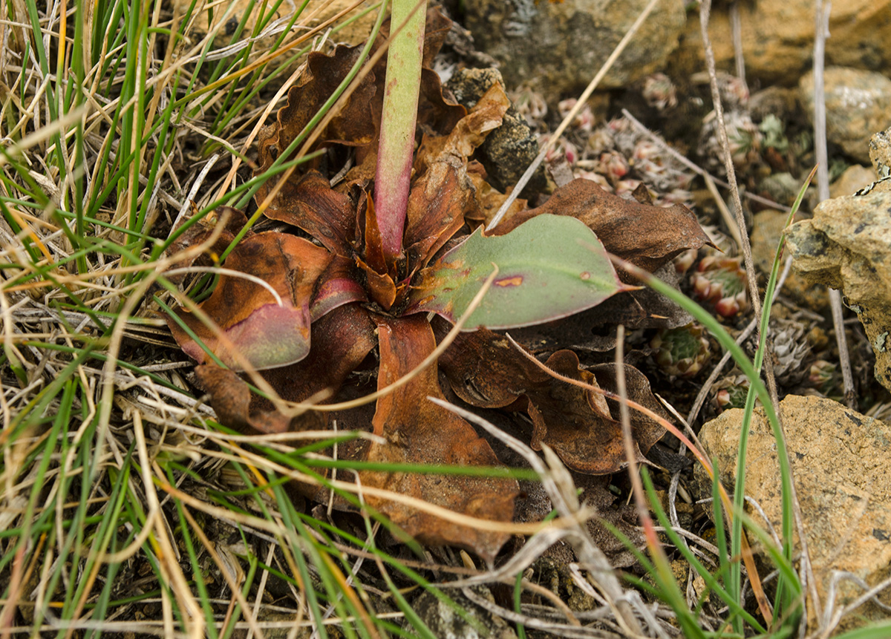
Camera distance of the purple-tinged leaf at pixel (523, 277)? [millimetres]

about 211 mm

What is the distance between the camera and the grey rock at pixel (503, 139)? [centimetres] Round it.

about 27 cm

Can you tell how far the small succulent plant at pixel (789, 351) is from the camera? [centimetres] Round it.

about 28 cm

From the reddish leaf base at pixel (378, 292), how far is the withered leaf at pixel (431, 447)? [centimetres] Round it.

about 4 cm

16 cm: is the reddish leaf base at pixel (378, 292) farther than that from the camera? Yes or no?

yes

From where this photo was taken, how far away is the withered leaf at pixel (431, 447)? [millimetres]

about 218 mm

